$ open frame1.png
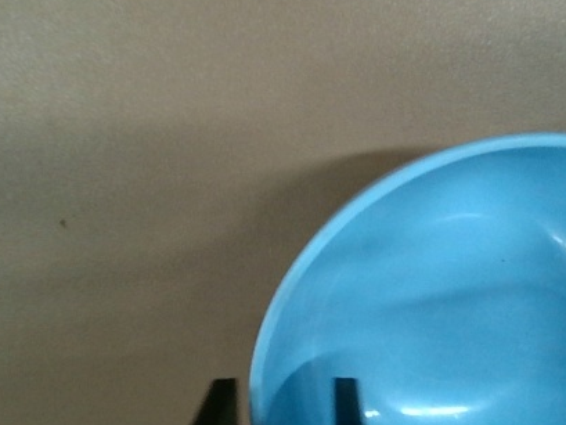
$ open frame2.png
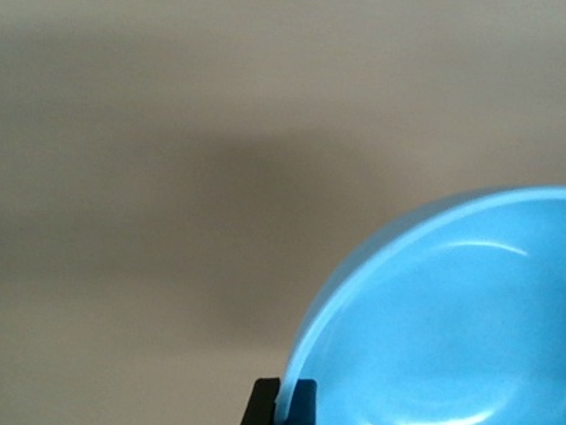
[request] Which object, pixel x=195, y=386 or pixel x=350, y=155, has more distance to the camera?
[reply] Pixel x=195, y=386 is farther.
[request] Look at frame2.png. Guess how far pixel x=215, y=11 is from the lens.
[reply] Depth: 27.0 centimeters.
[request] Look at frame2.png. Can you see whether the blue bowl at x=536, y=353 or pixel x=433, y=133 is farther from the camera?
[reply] pixel x=433, y=133
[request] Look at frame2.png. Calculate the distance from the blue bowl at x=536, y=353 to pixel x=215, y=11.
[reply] Approximately 21.3 centimeters.
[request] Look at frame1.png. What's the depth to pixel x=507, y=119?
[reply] I'd say 16.8 centimeters.
